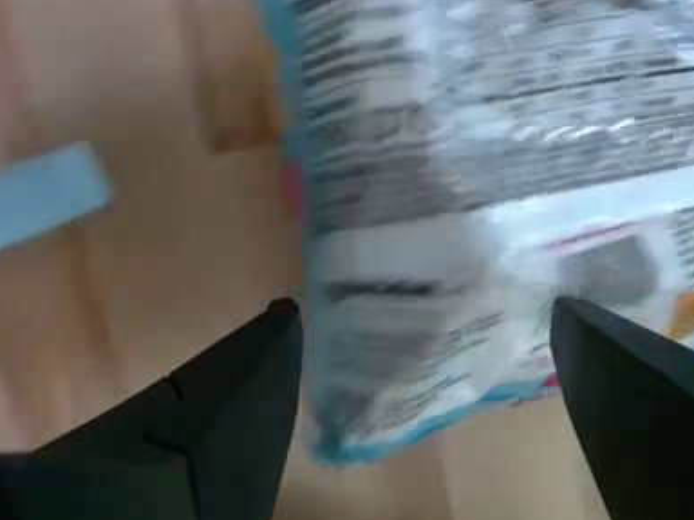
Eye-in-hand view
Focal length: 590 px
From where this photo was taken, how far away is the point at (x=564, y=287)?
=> approximately 12.0 cm
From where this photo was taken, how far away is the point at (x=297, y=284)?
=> approximately 15.3 cm
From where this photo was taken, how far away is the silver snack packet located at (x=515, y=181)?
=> approximately 11.1 cm
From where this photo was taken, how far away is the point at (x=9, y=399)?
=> approximately 13.8 cm
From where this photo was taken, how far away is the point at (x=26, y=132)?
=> approximately 13.1 cm
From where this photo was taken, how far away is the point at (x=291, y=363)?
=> approximately 9.7 cm
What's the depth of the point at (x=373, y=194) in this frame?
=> approximately 10.9 cm
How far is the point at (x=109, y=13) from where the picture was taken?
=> approximately 13.2 cm
